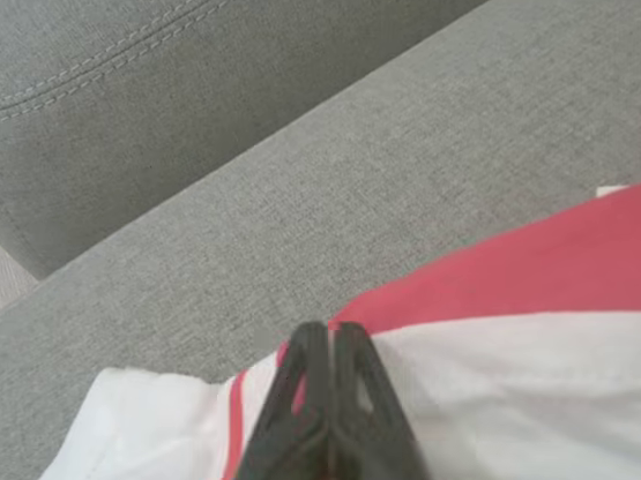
### What's the depth to the surface at (429, 62)? Measure in cm. Roughly is fine.
19 cm.

### depth of the grey sofa at pixel (397, 137)
Measure in cm. Roughly is fine.
17 cm.

### Please tell me whether the surface at (579, 43) or the surface at (232, 373) is farther from the camera.
The surface at (579, 43).

### Quick one: depth of the surface at (250, 261)? Measure in cm. Roughly is fine.
16 cm.

### Distance from the surface at (20, 435) to the grey sofa at pixel (397, 137)? Measure in cm. Roughly is fine.
14 cm.

### distance from the surface at (481, 118) to the surface at (232, 373)? Measure in cm. Roughly is fine.
10 cm.

